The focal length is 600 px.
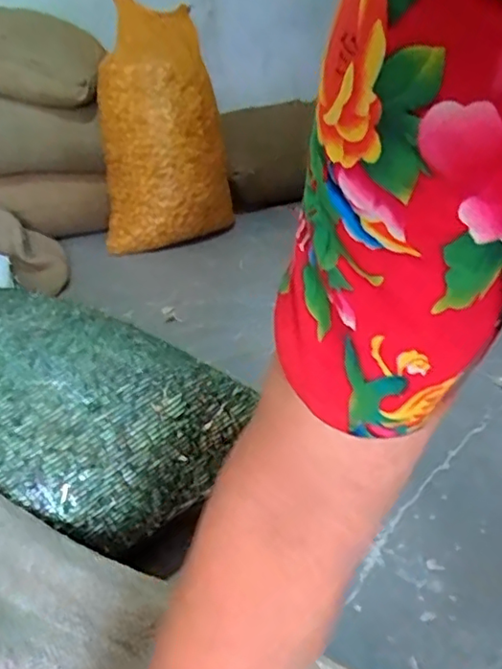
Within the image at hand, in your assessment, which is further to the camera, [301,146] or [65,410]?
[301,146]

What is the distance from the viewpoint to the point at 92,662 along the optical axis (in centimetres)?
48.4

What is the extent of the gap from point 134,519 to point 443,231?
45.3cm

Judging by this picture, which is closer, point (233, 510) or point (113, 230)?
point (233, 510)

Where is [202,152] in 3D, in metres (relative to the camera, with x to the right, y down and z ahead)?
(-0.107, -0.404, 1.329)

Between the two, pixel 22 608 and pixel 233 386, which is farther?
pixel 233 386

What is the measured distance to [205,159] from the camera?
1.346m

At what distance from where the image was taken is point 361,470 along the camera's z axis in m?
0.286

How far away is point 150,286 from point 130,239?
0.208 meters

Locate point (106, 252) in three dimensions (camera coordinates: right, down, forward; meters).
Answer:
(-0.325, -0.185, 1.353)

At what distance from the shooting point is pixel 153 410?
1.913 ft

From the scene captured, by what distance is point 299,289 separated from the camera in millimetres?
273

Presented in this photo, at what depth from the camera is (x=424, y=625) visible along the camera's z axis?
54.0 centimetres

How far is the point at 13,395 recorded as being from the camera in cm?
56.4

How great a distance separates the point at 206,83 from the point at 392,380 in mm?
1258

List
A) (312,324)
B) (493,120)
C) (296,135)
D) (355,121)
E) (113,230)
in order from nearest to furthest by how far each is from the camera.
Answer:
(493,120)
(355,121)
(312,324)
(113,230)
(296,135)

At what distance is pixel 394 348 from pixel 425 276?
0.033 m

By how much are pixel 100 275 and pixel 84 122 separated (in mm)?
326

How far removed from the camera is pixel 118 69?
124.1 cm

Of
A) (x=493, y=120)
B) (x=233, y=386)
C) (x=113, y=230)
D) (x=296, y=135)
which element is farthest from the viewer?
(x=296, y=135)

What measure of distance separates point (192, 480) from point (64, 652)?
0.185m

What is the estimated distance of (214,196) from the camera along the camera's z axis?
1.409 meters

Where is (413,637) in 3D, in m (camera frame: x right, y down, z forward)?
(0.140, 0.261, 0.528)
